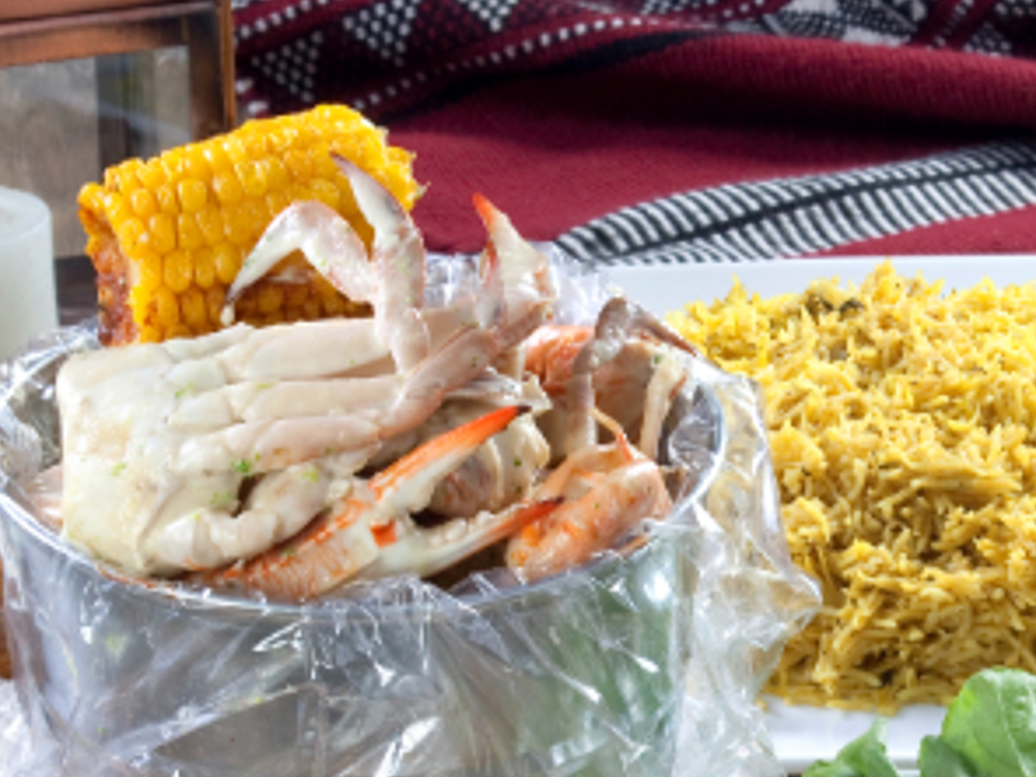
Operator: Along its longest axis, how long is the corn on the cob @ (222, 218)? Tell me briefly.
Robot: Looks like 8.4 cm.
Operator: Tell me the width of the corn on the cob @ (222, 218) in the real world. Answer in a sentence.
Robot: It measures about 5.2 cm.
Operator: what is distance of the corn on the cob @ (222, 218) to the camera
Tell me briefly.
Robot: Somewhere near 98.1 cm.
